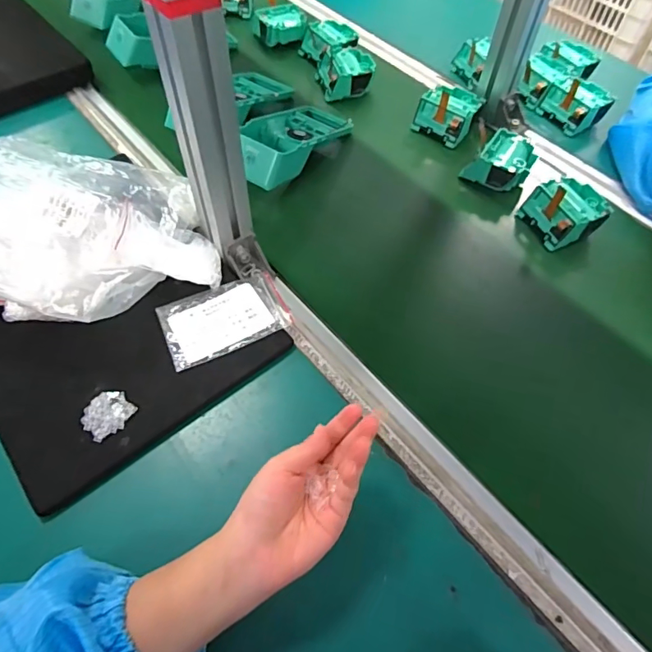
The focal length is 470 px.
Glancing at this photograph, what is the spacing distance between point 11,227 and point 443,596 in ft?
1.620

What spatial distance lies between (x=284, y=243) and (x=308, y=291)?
0.070 metres

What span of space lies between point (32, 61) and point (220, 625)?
2.490ft

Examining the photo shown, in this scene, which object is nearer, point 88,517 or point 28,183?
point 88,517

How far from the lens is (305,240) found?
1.870 feet

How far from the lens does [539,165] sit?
630 millimetres

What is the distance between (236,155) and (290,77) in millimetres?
458

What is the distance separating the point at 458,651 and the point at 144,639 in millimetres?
210

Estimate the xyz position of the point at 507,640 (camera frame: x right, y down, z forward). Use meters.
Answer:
(0.128, 0.222, 0.333)

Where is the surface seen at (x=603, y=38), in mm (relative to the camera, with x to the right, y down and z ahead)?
(780, -810, 1306)

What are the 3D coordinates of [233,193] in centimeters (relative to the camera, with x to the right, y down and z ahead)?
(-8.8, -12.7, 45.4)

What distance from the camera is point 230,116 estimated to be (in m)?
0.390

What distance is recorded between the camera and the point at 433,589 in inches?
13.85

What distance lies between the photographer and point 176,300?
18.82 inches

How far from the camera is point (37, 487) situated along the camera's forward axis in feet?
1.280

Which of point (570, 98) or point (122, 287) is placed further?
point (570, 98)

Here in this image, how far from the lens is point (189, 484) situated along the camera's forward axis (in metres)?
0.393

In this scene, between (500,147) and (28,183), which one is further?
(500,147)

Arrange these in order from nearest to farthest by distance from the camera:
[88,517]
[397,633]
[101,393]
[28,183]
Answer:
[397,633], [88,517], [101,393], [28,183]

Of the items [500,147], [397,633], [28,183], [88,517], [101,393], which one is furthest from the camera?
[500,147]

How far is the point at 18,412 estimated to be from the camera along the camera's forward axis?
423 mm

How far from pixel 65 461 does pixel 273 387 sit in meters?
0.181

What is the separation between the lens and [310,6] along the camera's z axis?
87.8cm
